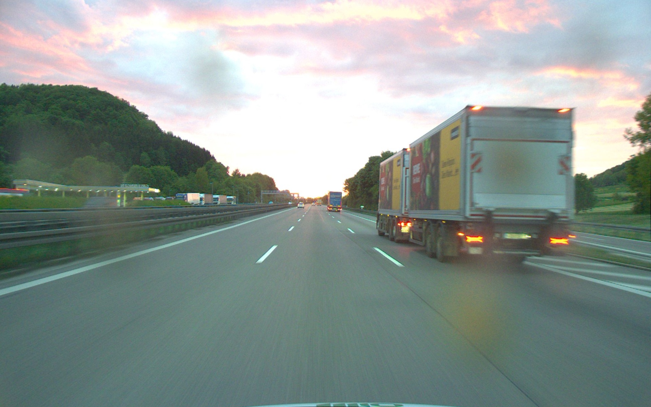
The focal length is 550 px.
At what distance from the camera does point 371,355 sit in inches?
227

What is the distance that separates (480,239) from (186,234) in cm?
1867

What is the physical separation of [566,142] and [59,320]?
1033 cm

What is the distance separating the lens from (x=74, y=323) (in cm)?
722

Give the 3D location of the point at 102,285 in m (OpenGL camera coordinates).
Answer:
(-4.34, -1.55, -10.41)

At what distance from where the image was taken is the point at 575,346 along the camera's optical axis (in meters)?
6.17

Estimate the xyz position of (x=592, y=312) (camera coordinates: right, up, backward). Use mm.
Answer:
(3960, -1621, -8289)

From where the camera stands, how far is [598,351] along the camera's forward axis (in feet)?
19.8

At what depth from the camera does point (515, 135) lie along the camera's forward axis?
1183 cm

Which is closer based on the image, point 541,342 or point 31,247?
point 541,342

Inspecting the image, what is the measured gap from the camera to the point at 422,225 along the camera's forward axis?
61.4ft

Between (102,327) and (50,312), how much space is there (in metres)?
1.37

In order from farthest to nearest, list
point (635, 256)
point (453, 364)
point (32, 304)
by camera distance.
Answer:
point (635, 256), point (32, 304), point (453, 364)

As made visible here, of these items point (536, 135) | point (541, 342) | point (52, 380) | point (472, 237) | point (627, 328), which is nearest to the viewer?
point (52, 380)

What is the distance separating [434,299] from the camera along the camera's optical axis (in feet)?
30.4

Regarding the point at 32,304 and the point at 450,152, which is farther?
the point at 450,152

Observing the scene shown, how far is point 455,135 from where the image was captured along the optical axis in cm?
1396

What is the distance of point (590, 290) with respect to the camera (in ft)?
37.3

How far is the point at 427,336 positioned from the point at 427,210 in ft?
34.8

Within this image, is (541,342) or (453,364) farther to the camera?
(541,342)

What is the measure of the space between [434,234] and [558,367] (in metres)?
11.4

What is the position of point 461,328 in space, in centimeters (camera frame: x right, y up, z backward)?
(167, -157, -702)

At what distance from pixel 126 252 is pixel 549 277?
491 inches
